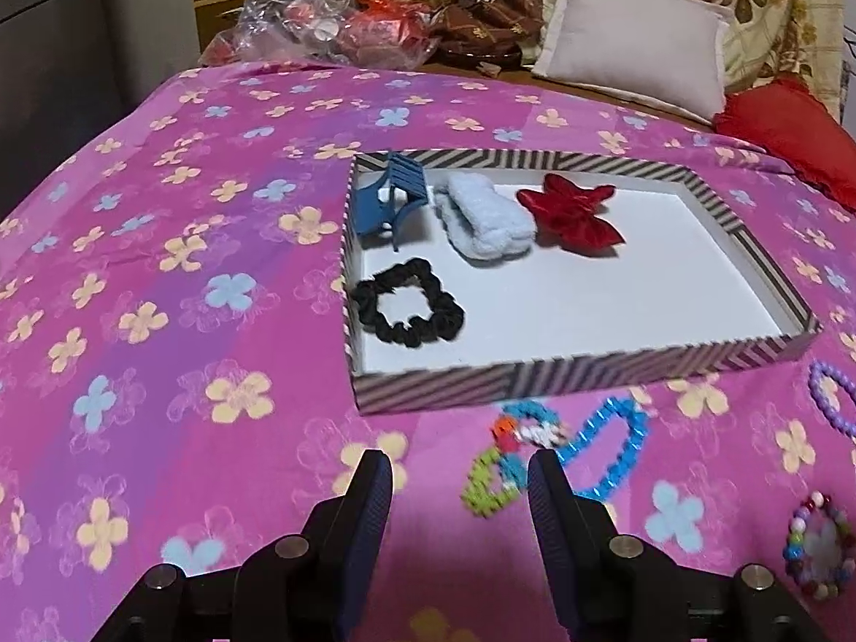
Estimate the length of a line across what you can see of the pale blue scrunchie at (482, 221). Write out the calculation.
Real size ≈ 5.1 cm
Edge pixels: (455, 249), (501, 195)
Apparent size = √((501 - 455)² + (249 - 195)²) = 71 px
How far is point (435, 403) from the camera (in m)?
0.228
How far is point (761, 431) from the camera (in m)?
0.238
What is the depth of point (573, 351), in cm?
26.8
